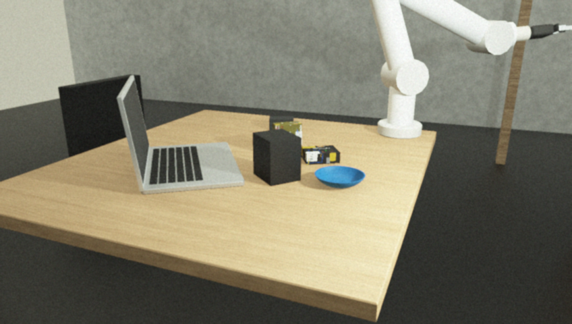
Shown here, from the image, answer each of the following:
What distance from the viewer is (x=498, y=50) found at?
4.445 ft

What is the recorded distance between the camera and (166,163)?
3.466 ft

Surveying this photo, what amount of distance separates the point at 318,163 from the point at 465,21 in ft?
2.133

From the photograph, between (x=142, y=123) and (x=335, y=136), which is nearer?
(x=142, y=123)

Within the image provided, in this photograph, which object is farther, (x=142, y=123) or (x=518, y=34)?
(x=518, y=34)

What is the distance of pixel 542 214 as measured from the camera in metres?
2.425

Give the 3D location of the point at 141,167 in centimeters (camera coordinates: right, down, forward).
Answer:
(-30.1, 1.2, 92.1)

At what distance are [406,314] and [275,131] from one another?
3.278 feet

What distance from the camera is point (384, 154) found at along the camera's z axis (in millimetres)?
1162

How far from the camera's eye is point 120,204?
2.803 ft

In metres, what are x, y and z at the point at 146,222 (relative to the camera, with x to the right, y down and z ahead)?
(-0.248, 0.107, 0.783)

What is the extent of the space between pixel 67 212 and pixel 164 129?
0.622 metres

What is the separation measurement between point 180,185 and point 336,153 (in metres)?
0.388

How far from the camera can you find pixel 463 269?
1904 mm

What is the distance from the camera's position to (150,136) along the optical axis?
4.352 ft

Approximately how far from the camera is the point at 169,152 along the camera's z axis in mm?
1130

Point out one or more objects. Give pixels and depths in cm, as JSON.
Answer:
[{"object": "box", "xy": [320, 154], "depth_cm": 107.9}, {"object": "bowl", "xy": [339, 176], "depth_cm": 99.1}, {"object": "laptop", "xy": [173, 159], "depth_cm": 107.8}]

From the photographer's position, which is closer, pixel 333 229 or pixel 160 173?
pixel 333 229
